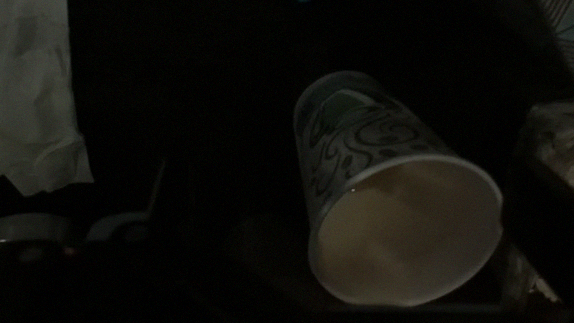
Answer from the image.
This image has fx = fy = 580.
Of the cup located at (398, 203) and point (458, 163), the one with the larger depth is the cup located at (398, 203).
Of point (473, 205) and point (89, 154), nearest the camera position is point (473, 205).
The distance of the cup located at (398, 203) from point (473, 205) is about 4 cm.
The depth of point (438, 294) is 28 cm.
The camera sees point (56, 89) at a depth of 30 cm.
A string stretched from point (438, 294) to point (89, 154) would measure 21 cm.
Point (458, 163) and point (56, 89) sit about 20 cm from each other.
